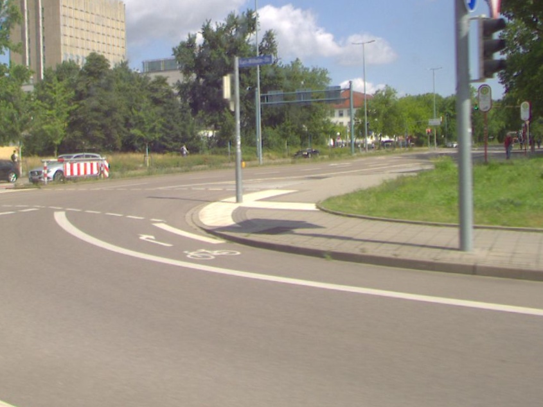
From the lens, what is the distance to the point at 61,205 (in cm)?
1566

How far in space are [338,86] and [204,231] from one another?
57.6 meters

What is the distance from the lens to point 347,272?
8520 mm

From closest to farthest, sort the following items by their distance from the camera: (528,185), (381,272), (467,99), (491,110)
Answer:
(381,272) < (467,99) < (528,185) < (491,110)

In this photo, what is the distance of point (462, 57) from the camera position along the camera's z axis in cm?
913

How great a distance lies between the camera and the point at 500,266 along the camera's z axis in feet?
28.1

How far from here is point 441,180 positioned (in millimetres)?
18865

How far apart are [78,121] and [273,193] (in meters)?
50.2

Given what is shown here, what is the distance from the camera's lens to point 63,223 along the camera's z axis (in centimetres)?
1272

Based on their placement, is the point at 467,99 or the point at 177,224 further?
the point at 177,224

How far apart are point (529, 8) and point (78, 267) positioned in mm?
21041

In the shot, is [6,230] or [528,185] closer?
[6,230]

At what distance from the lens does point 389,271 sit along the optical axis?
8692 millimetres

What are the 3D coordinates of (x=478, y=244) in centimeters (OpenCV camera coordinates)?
(303, 56, 1005)

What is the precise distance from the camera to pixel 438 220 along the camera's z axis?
11944mm

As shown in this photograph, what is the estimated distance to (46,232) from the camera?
11452 mm

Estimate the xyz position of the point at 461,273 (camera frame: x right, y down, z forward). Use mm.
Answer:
(2389, 847, 8611)

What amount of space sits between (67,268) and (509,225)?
286 inches

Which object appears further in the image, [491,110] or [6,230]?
[491,110]

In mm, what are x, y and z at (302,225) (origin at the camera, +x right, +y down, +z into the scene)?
(550, 382, 12288)

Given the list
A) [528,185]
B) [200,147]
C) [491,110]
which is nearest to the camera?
[528,185]

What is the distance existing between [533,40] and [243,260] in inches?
2376

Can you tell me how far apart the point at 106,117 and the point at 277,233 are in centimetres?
5537
